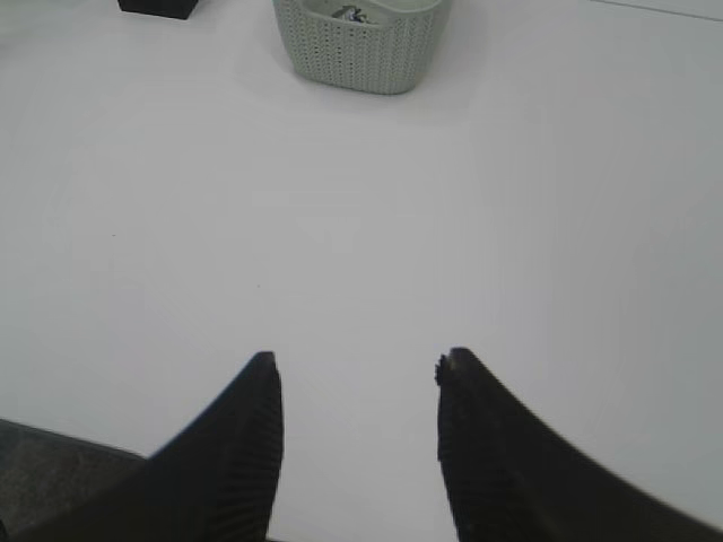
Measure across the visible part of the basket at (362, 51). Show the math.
Actual size: about 13.1 cm
Opposite edges: (285, 47), (435, 47)
Size in pixels = 435 - 285 = 150 px
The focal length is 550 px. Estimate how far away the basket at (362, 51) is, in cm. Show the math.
Depth = focal length * actual size / size in pixels = 550 * 13.1 / 150 = 48.0 cm
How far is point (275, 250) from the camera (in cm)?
40.5
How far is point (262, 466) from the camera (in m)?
0.096
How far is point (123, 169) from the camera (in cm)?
44.5
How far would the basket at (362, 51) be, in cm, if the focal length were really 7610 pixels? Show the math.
Depth = focal length * actual size / size in pixels = 7610 * 13.1 / 150 = 664.6 cm
